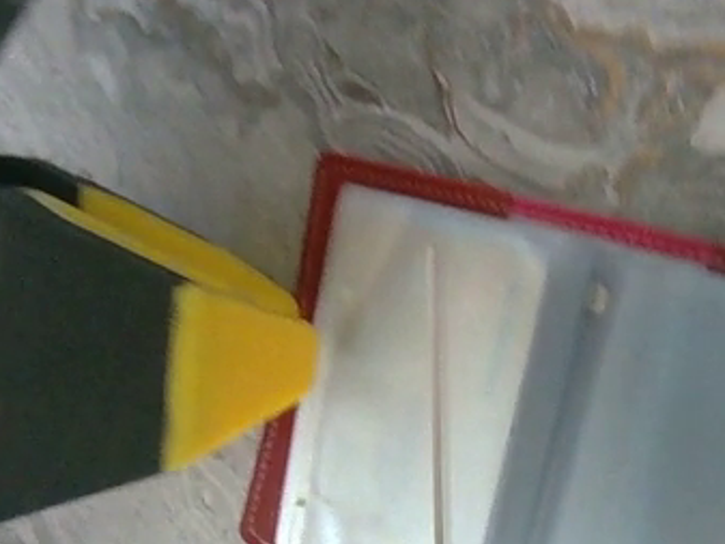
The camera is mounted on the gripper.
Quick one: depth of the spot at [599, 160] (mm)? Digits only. 166
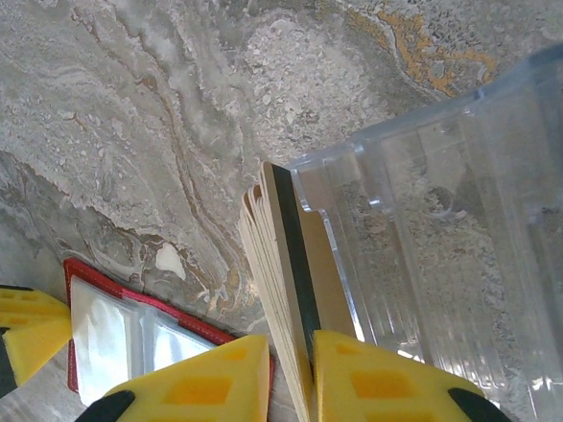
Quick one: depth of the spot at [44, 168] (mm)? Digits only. 239
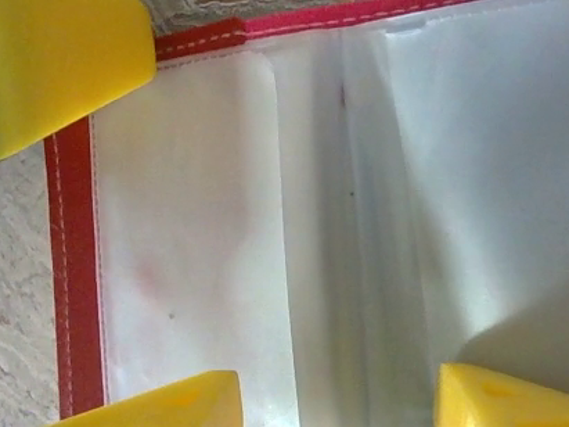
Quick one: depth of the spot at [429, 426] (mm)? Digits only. 101
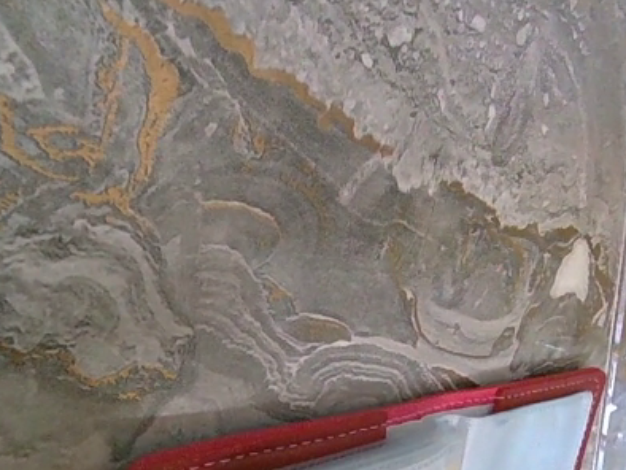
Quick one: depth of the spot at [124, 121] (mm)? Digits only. 86
